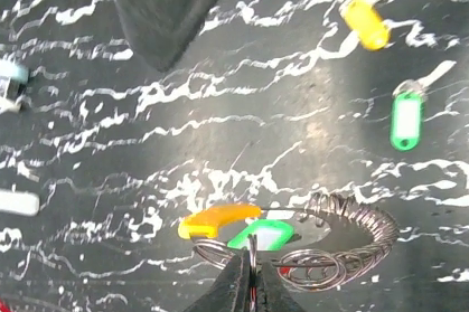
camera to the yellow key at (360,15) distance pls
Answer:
about 0.382 metres
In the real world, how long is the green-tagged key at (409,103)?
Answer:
about 0.050 metres
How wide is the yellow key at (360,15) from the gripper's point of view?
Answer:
about 0.022 metres
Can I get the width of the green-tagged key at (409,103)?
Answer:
about 0.024 metres
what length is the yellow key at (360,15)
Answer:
about 0.049 metres
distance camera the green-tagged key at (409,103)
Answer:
about 0.370 metres
